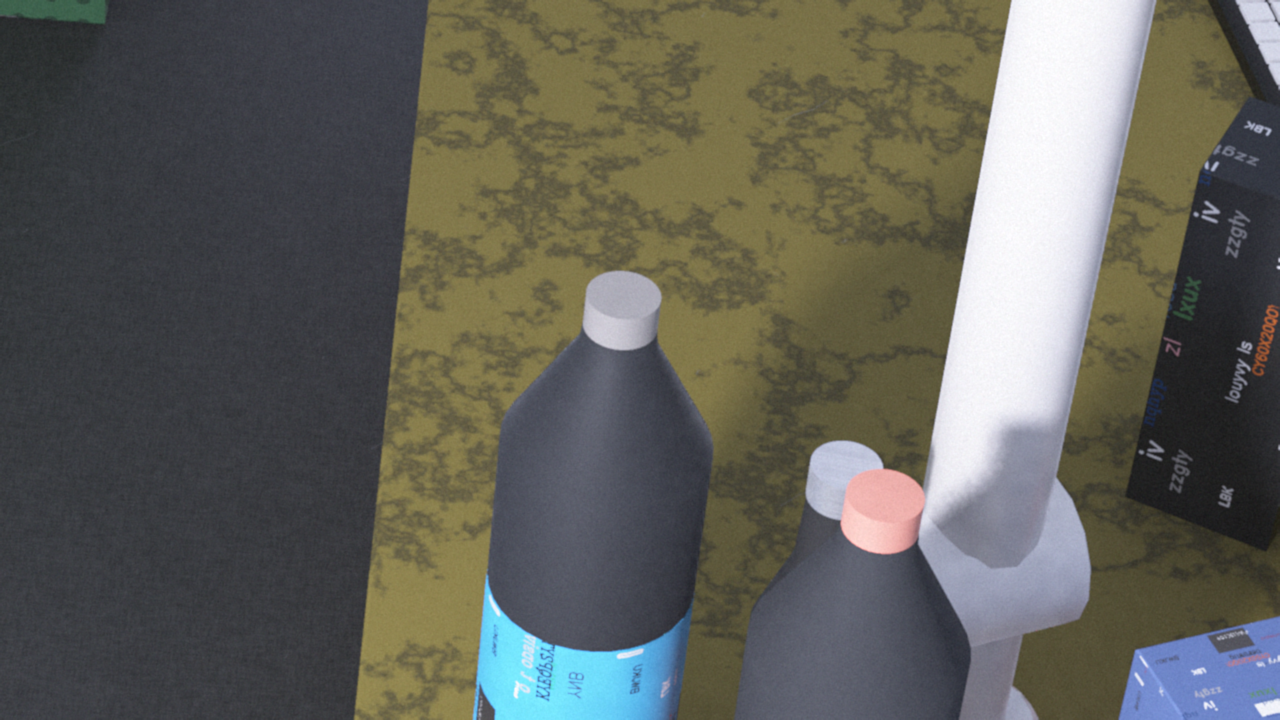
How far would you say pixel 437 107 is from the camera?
221.9 cm

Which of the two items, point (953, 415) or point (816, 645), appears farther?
point (953, 415)

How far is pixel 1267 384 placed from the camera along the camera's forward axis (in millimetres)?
1948

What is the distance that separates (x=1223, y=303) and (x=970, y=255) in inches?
11.81

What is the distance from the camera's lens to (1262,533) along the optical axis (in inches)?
78.81

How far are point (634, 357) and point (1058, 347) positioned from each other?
0.18m

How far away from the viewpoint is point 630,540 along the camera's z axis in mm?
1654

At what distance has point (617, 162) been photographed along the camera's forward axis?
219.7 centimetres

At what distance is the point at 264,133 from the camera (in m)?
3.19

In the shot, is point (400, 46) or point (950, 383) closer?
point (950, 383)

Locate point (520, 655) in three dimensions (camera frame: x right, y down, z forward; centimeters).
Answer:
(-5.0, 12.3, 170.8)

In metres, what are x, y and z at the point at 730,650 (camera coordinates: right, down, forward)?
(0.043, 0.136, 1.922)

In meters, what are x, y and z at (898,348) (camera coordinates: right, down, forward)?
(0.133, -0.006, 2.101)

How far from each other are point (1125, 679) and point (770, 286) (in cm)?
31.8

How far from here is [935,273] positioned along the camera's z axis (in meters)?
2.15

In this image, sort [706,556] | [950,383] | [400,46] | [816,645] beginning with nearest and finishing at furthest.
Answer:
[816,645]
[950,383]
[706,556]
[400,46]

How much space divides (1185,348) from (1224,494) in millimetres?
85

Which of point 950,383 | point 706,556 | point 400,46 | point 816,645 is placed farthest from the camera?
point 400,46

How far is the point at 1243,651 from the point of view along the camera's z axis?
1.63 m

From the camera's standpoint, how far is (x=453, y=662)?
189.9 cm

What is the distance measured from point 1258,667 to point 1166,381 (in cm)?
37.2

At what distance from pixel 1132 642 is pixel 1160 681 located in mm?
343

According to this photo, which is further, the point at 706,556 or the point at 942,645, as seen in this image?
the point at 706,556
